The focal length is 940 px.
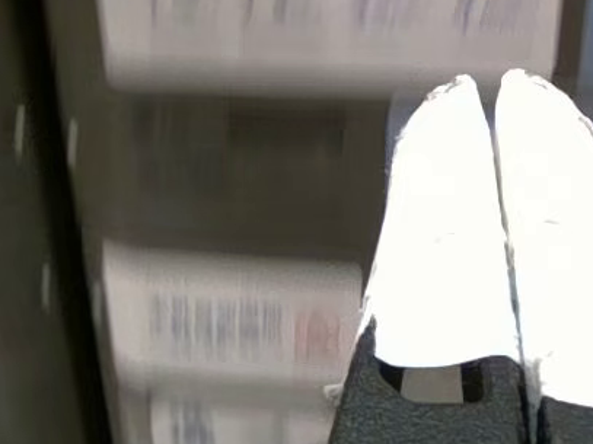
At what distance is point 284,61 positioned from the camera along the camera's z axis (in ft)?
1.974

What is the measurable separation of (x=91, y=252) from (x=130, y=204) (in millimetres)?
68

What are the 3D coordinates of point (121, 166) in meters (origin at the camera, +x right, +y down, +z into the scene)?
(-0.118, -0.039, 0.667)

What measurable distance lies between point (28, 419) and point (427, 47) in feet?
1.534

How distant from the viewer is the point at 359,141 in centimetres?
62.3

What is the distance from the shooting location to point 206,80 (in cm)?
61.7

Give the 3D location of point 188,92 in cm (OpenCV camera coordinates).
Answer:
(-6.9, -8.5, 62.5)

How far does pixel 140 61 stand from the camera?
619 millimetres

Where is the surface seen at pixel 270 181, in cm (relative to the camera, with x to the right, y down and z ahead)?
(-1.7, -2.9, 64.9)

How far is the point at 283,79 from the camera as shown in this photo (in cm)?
60.8

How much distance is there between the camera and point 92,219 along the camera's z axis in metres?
0.711

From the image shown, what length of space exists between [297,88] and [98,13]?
0.435ft

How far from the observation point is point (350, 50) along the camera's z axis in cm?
59.0

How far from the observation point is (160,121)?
63.9 centimetres

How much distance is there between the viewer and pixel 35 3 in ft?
2.186
